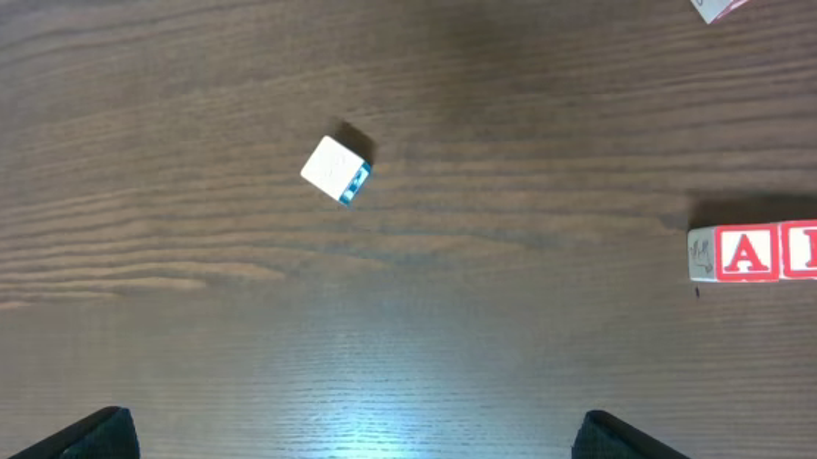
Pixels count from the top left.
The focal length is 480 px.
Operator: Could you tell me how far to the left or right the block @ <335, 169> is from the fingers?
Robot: 0.3 in to the left
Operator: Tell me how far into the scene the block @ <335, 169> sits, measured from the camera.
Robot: ~11.7 in
